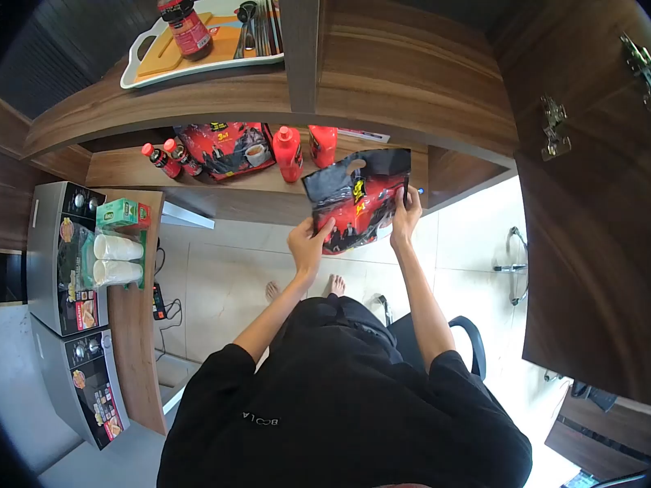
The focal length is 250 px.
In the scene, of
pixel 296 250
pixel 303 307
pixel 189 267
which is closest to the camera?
pixel 296 250

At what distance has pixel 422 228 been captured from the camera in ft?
4.89

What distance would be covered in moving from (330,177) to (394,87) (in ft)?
0.66

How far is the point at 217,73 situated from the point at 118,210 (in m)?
0.54

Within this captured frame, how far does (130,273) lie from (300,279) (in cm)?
57.7

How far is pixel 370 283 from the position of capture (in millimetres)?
1486

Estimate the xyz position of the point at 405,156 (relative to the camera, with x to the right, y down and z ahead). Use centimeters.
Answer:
(15.3, -17.0, 44.6)

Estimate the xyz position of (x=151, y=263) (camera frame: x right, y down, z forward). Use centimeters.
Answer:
(-59.4, 6.6, 69.7)

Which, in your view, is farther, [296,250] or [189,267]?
[189,267]

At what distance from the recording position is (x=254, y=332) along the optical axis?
40.6 cm

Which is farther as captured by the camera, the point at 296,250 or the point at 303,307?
the point at 303,307

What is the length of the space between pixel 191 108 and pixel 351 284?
52.41 inches

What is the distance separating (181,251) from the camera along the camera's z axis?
1.44 m

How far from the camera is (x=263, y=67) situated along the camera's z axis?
0.30 meters

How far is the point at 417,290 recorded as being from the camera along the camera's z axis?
17.56 inches

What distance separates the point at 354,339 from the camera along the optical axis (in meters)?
0.44

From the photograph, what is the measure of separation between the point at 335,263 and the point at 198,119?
1.30 metres

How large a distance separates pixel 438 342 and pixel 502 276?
5.208 feet

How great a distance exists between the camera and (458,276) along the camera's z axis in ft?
5.04

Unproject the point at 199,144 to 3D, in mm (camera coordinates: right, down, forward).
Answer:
(-343, -265, 573)

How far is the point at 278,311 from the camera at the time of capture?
0.44 meters

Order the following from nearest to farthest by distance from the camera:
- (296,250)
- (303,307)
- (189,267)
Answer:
1. (296,250)
2. (303,307)
3. (189,267)
